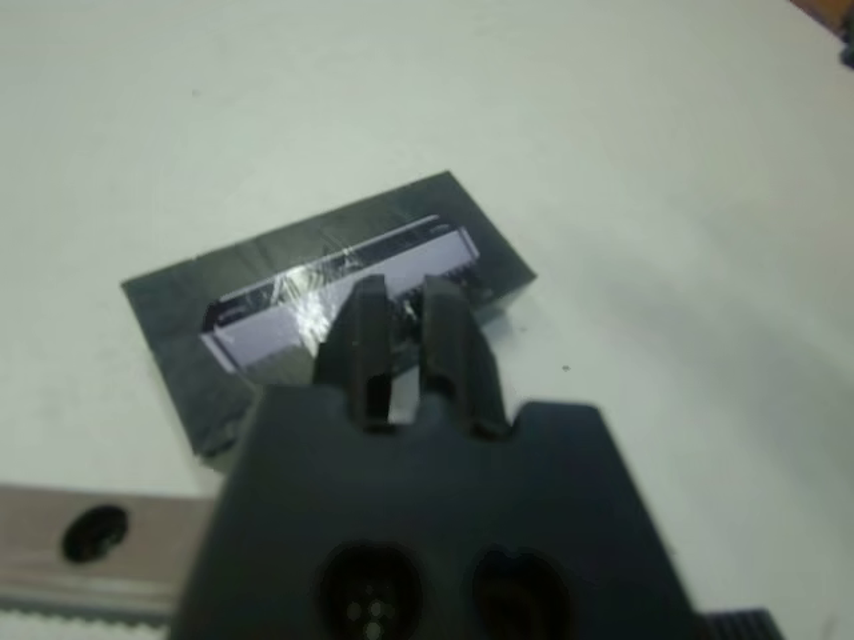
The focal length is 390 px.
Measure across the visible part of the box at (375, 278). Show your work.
Real size ~ 10.8 cm
Edges: (161, 371), (494, 228)
Size in the image = sqrt((494 - 161)**2 + (371 - 228)**2) = 362 px
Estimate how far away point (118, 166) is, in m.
0.149
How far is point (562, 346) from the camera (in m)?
0.150
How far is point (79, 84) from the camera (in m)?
0.163
